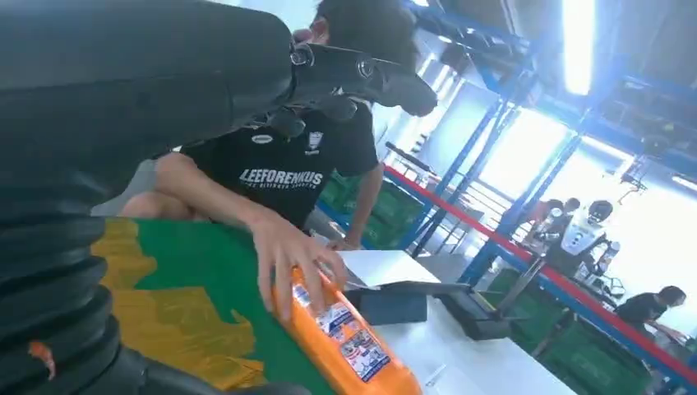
* **the surface at (144, 318) depth estimate (inches):** 15
* **depth to the surface at (135, 321) (inches):** 14
* **the surface at (113, 234) camera depth (inches):** 18
* **distance the surface at (144, 318) to the surface at (113, 234) (inches):** 5
